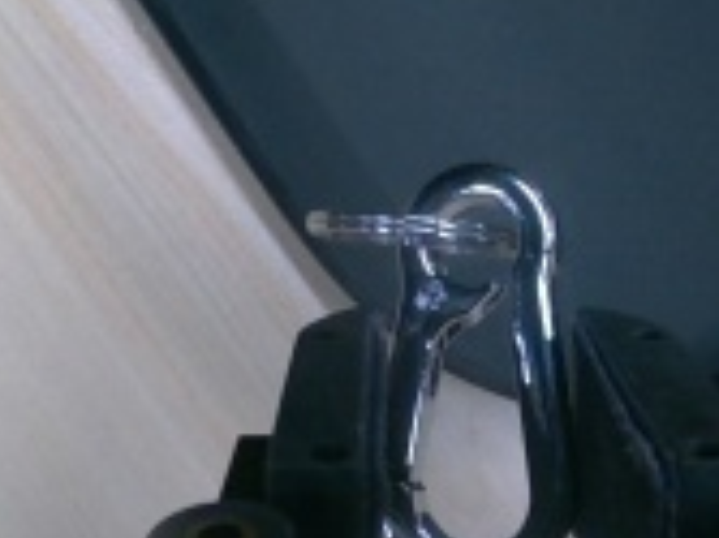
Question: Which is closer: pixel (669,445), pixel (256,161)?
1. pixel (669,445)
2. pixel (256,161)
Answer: 1

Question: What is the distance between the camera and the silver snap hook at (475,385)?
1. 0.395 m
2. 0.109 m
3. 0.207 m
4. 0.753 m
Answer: 3

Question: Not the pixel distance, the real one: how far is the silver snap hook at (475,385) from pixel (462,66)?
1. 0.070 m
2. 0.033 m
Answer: 1

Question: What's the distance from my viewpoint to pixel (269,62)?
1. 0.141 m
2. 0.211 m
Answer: 2

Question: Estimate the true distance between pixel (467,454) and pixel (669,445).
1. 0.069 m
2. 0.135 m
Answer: 2

